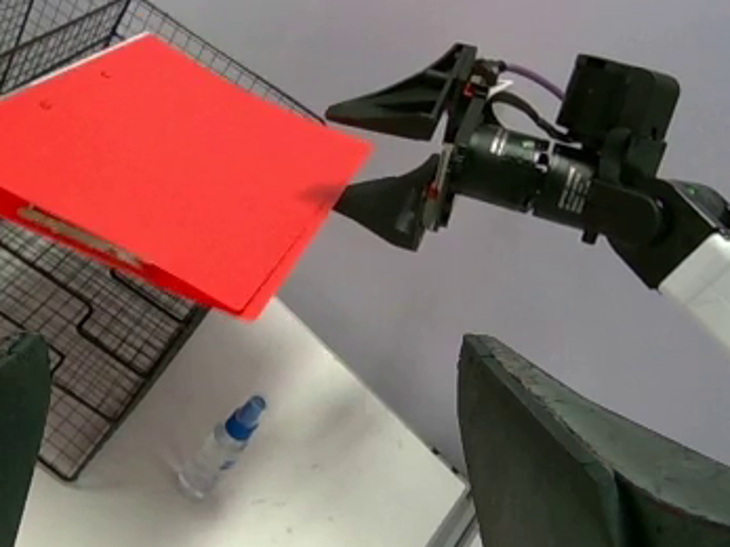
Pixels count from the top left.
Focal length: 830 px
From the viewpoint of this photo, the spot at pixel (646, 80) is 559 millimetres away.
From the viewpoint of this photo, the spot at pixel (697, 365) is 822 millimetres away.
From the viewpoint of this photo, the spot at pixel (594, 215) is 556 millimetres away.
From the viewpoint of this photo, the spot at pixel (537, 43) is 801 millimetres away.
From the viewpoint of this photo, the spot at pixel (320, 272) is 977 millimetres away.
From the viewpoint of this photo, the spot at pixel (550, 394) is 112 millimetres away.
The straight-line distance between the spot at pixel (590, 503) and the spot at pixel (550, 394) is 26 millimetres.
